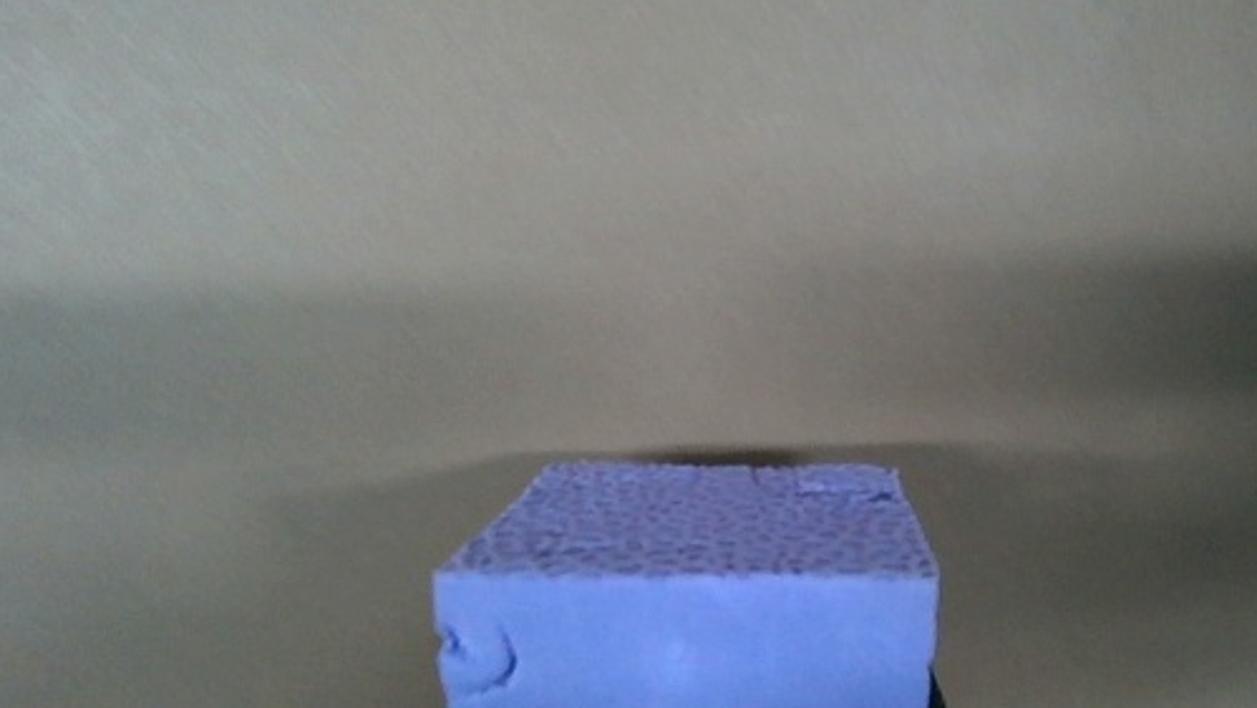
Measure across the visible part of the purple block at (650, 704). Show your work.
True span ~ 5.8 cm
Endpoints: (449, 704), (925, 704)
Apparent span = 925 - 449 = 476 px
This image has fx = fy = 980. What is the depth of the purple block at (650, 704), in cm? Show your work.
Distance = focal length * true span / apparent span = 980 * 5.8 / 476 = 11.9 cm
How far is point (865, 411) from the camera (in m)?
0.198
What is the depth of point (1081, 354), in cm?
20.1
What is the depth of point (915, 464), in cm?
20.1
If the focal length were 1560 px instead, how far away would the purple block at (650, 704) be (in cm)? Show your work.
Distance = focal length * true span / apparent span = 1560 * 5.8 / 476 = 19.0 cm
